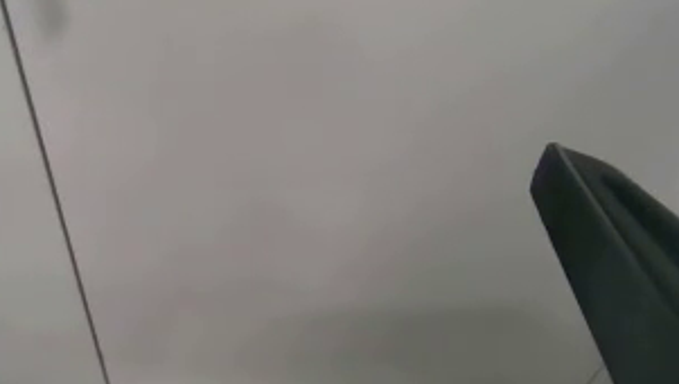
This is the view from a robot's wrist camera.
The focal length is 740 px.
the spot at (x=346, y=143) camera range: 0.397m
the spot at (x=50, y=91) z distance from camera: 0.348m
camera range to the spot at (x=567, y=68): 0.371m
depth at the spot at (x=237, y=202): 0.429m
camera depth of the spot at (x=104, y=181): 0.404m
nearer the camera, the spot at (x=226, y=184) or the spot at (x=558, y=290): The spot at (x=226, y=184)
